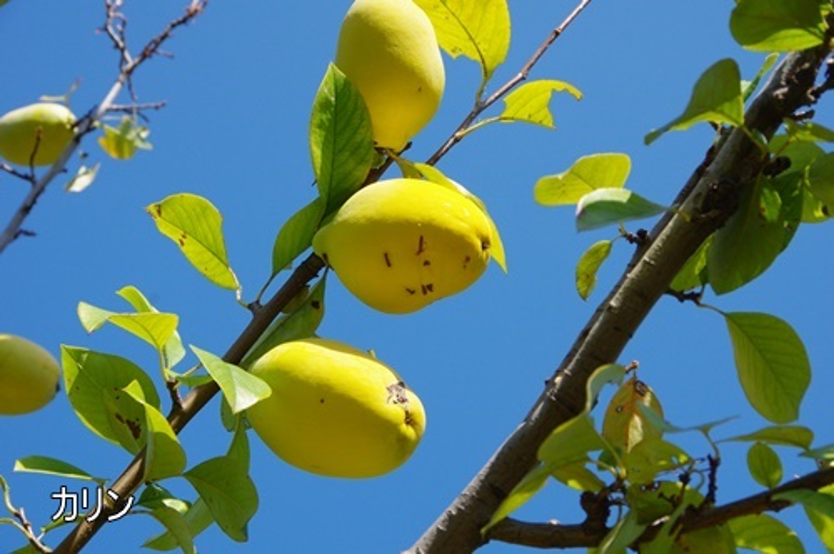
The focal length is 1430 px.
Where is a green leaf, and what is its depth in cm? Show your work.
Location: (339, 139)
Edges: (332, 64), (339, 206)
Size in pixels = sqrt((339 - 332)^2 + (206 - 64)^2) = 142 px
Physical size: about 8.8 cm
Depth = focal length * physical size / size in pixels = 1430 * 8.8 / 142 = 88.6 cm
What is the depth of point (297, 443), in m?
0.812
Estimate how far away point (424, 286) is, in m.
0.831
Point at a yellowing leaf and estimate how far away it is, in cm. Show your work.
Location: (195, 234)
Edges: (167, 197), (236, 287)
Size in pixels = sqrt((236 - 167)^2 + (287 - 197)^2) = 113 px
Physical size: about 7.3 cm
Depth = focal length * physical size / size in pixels = 1430 * 7.3 / 113 = 92.4 cm
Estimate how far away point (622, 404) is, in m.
0.828
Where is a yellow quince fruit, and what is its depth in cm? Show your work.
Location: (406, 244)
Edges: (314, 249), (496, 236)
Size in pixels = sqrt((496 - 314)^2 + (249 - 236)^2) = 182 px
Physical size: about 10.5 cm
Depth = focal length * physical size / size in pixels = 1430 * 10.5 / 182 = 82.5 cm
